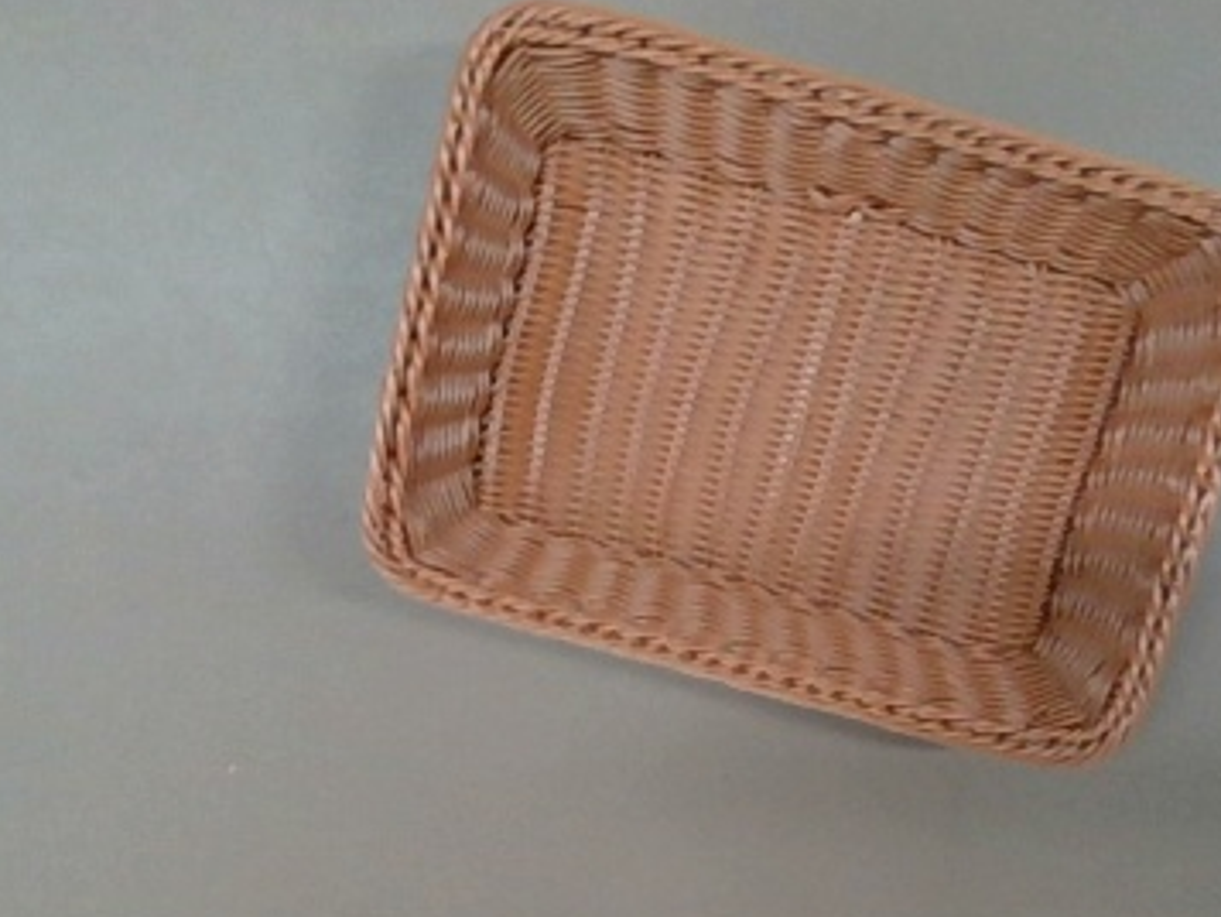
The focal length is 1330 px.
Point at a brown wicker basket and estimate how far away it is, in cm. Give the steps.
Pixel: (805, 388)
Opposite edges: (413, 277), (1214, 497)
Size in the image = sqrt((1214 - 413)^2 + (497 - 277)^2) = 831 px
Actual size ≈ 34.3 cm
Depth = focal length * actual size / size in the image = 1330 * 34.3 / 831 = 54.9 cm
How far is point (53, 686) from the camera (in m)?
0.63
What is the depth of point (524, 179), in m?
0.57
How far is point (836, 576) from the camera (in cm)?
61.5
